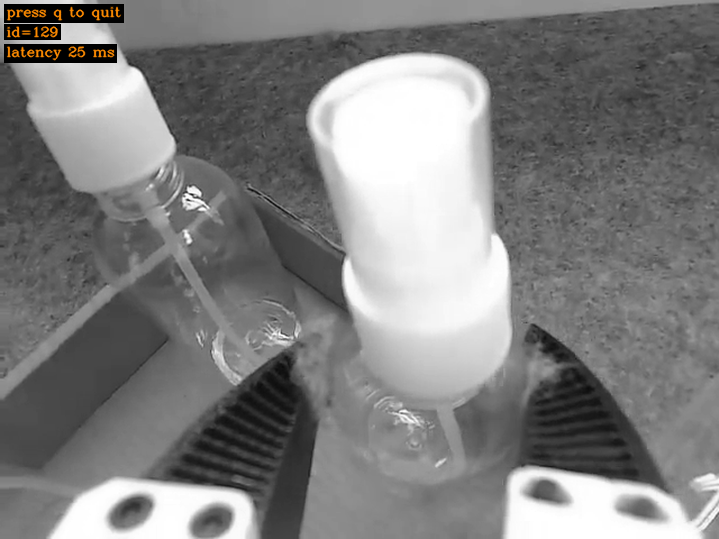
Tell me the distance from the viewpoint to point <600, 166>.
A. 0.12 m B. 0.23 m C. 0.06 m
B.
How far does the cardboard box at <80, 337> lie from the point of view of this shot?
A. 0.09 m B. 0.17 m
B.
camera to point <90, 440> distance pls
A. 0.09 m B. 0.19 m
B.
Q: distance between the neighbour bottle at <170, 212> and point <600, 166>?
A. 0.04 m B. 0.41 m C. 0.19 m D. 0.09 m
C.
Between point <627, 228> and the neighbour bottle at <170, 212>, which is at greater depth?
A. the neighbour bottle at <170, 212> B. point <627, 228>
B.
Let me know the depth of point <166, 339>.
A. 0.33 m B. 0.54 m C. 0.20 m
C.
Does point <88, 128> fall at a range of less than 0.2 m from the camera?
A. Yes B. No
A.
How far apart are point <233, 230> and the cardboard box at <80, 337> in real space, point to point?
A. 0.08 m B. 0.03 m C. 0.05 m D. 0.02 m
A.
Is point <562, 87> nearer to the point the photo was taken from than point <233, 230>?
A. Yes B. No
B.
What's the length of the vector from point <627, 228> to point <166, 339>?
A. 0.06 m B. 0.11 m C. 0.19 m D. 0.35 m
C.
